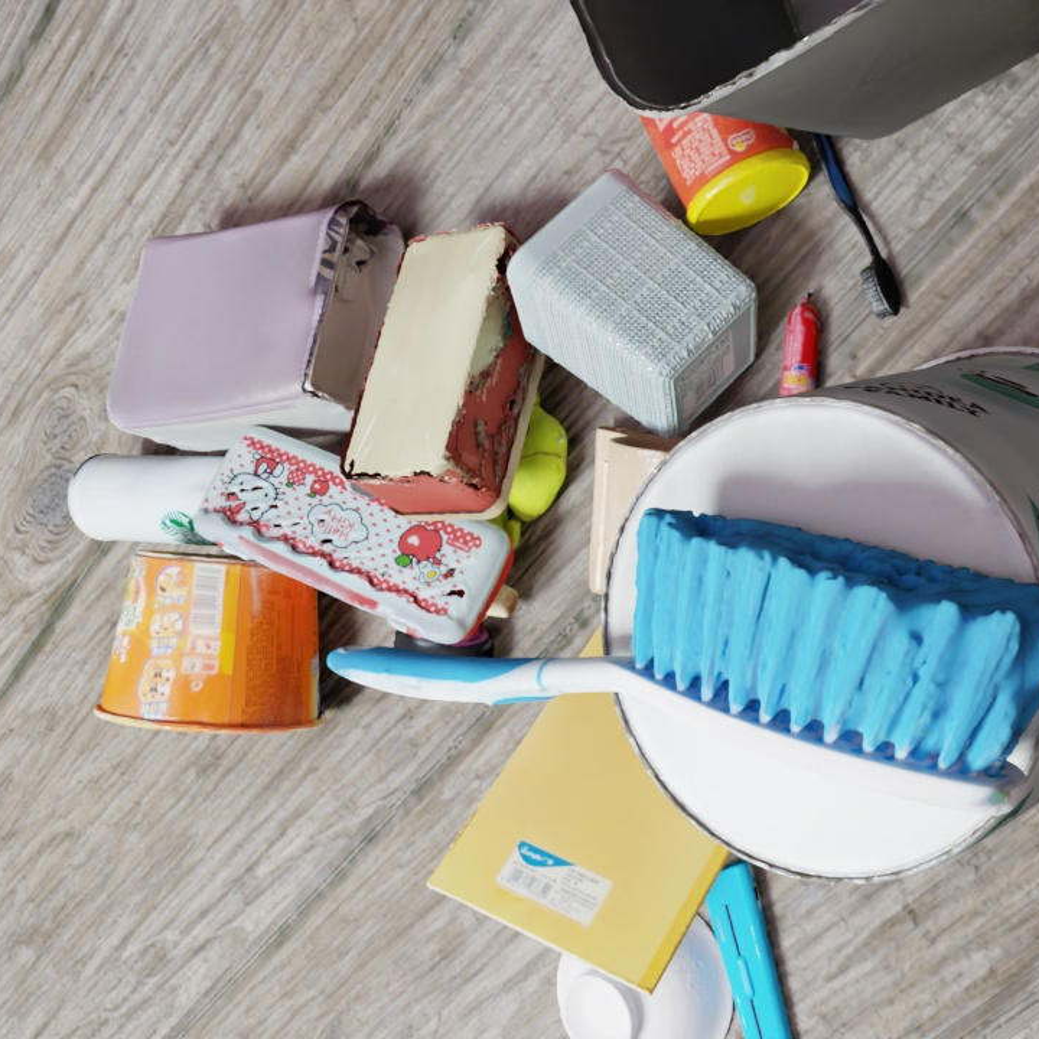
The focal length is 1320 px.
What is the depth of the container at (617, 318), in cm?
73.2
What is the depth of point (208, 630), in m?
0.849
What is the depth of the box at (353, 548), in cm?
82.1
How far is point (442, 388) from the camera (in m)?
0.744
